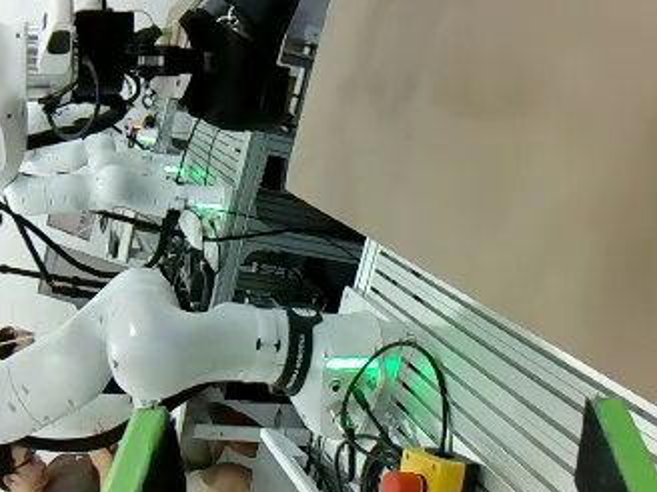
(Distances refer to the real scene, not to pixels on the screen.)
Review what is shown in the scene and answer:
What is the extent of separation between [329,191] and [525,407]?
413 mm

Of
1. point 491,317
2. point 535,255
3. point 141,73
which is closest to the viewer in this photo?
point 535,255

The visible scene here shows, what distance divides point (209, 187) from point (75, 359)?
57.99 inches

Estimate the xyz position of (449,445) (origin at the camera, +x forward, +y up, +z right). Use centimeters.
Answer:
(86.5, -24.7, 14.8)

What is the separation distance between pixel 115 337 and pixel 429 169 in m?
0.446

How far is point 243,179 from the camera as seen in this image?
2.093m

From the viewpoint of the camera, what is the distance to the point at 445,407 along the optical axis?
883 mm

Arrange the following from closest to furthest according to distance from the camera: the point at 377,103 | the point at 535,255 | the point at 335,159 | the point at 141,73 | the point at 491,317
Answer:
the point at 535,255, the point at 141,73, the point at 491,317, the point at 377,103, the point at 335,159

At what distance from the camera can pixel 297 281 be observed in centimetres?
269.3

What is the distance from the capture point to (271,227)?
2185 millimetres

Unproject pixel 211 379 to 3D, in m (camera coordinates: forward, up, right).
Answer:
(0.966, -0.181, -0.160)

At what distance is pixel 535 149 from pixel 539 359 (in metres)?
0.259

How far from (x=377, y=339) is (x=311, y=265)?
1672 millimetres

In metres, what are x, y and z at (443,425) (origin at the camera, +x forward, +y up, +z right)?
(0.881, -0.225, 0.143)

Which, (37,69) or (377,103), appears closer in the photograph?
(37,69)

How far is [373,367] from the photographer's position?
102.7 cm

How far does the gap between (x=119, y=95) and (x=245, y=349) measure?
0.387 metres

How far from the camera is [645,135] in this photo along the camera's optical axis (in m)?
0.471

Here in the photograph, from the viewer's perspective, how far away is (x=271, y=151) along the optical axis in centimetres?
209.6

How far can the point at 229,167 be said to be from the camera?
7.394 feet

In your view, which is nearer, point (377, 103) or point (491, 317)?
point (491, 317)

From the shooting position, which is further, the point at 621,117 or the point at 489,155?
the point at 489,155

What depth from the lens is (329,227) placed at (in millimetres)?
2341
